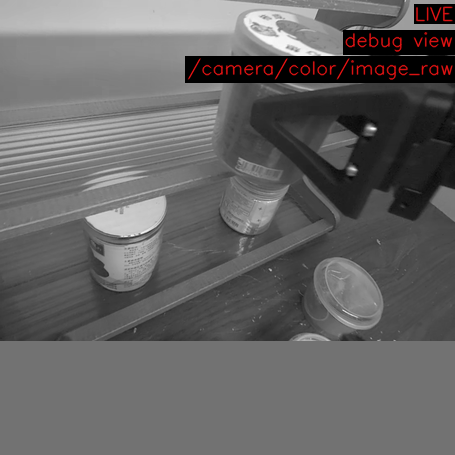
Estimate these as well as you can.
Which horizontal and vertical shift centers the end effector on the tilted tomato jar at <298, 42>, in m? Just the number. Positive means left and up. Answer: (-0.061, +0.081)
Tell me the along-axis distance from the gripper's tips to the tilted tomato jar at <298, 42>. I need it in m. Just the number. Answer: 0.129
